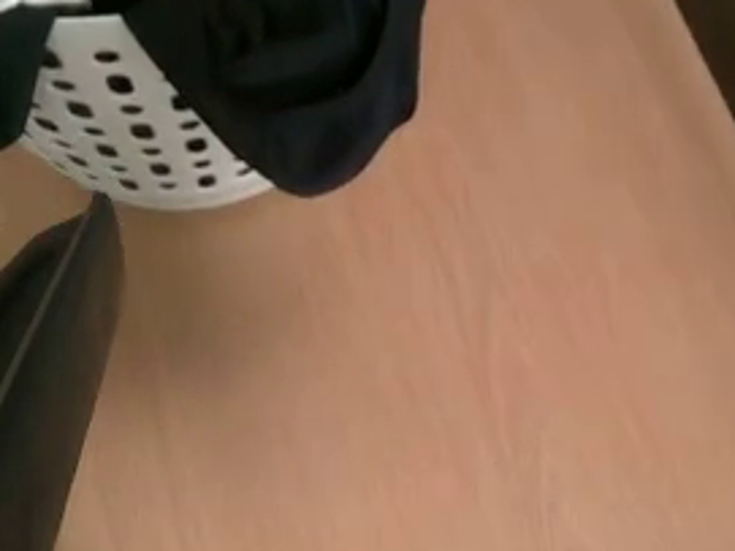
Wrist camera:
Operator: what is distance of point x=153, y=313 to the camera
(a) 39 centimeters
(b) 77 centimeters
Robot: b
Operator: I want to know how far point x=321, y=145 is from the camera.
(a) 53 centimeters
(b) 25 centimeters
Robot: a
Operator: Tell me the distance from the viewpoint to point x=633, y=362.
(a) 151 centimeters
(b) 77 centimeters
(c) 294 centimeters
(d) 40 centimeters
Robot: b
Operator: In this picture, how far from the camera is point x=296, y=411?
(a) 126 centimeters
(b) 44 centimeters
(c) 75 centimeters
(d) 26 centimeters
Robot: c
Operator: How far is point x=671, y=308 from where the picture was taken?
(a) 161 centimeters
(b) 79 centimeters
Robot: b
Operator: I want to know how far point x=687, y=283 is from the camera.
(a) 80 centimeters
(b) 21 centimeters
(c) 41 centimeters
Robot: a
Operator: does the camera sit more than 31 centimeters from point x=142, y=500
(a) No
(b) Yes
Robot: b
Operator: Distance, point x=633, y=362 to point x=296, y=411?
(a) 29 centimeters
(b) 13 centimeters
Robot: a
